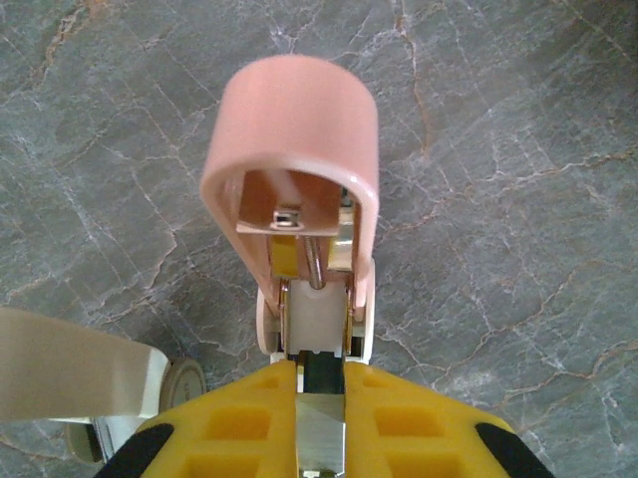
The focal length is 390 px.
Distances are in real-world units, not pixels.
The Euclidean distance from pixel (518, 283) to pixel (151, 376) measures 3.9in.
Pixel (518, 283) lies at roughly 4.3in from the camera.
From the viewpoint of this photo, pixel (151, 376) is 3.6in away.
Pixel (540, 333) appears at a camera distance of 4.4in.
The distance from the camera to pixel (60, 79) is 4.4in.
